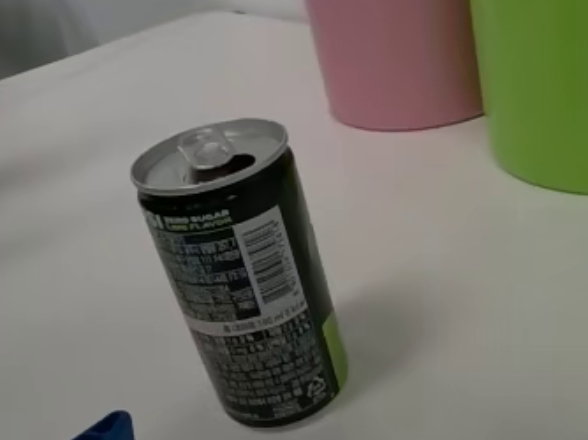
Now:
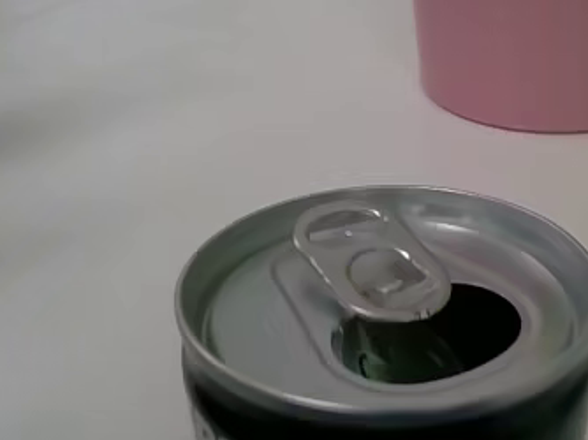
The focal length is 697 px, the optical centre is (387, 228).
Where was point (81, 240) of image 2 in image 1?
[95, 222]
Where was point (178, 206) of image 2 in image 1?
hidden
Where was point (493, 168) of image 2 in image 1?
[370, 154]
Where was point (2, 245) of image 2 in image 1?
[41, 231]
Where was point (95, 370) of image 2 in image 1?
[111, 284]
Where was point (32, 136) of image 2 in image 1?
[52, 168]
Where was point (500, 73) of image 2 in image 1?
[373, 92]
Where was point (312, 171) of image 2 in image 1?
hidden
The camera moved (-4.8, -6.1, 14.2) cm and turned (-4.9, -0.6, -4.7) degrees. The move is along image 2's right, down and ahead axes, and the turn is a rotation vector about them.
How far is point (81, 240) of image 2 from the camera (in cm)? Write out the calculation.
Match in image 1: (95, 222)
Lens distortion: small
Without the rotation = (95, 222) rotated by (4.9, 0.6, 4.7) degrees = (106, 139)
Parallax in y = 139 - 240 = -101 px
Pixels from centre = 139 - 228 = -89 px
Depth = (focal length × move down - pixels from centre × move ahead) / parallax = (697 × (-6.1) - (-89) × 14.2) / (-101) = (-4251.7 - (-1263.8)) / (-101) = -2987.9 / (-101) = 29.6 cm
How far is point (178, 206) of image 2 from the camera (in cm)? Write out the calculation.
Match in image 1: hidden, so can't triangulate
Depth ≈ 30.8 cm
